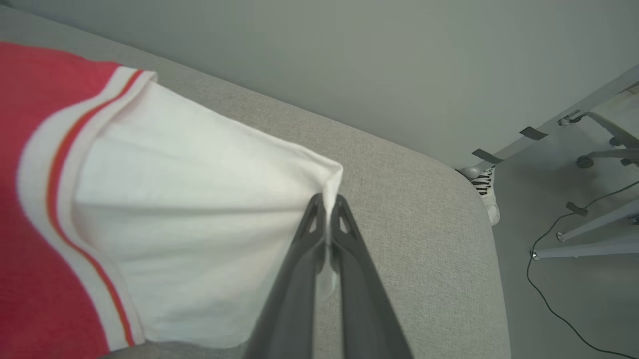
Estimate the real-world distance between pixel (262, 43) and pixel (87, 201). (in meters) Number only. 0.339
Which is nearer to us in this shot, pixel (87, 201) or pixel (548, 120)? pixel (87, 201)
Need depth of pixel (496, 329) from the camera. (in meters) Number only. 0.263
